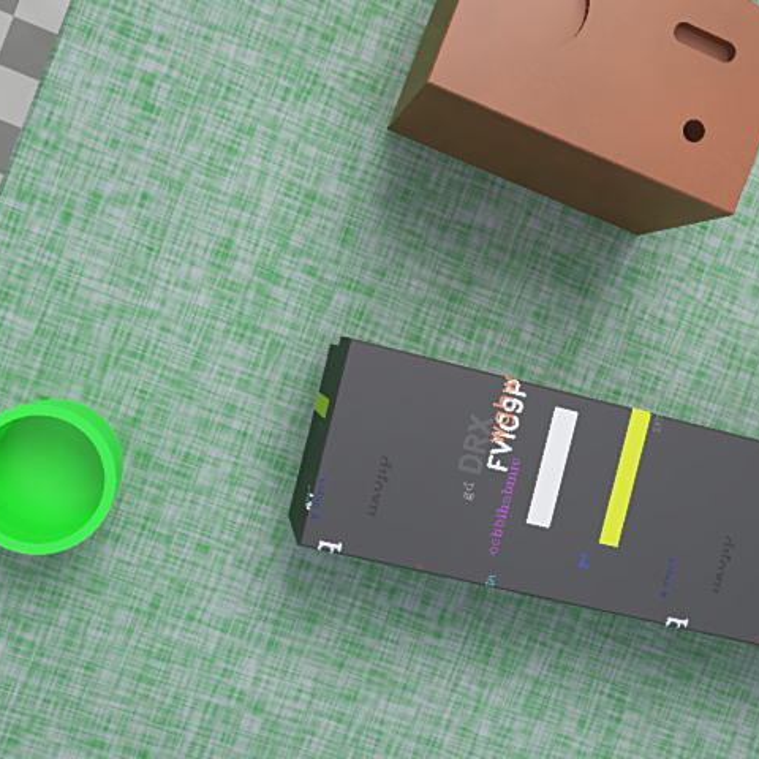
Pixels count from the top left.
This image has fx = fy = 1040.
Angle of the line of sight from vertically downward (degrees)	9
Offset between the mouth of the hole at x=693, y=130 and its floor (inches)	0.4
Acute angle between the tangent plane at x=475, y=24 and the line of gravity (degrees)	90
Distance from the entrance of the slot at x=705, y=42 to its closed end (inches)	0.2
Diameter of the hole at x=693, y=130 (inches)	0.3
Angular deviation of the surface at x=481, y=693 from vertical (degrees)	90
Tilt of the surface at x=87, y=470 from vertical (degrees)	90
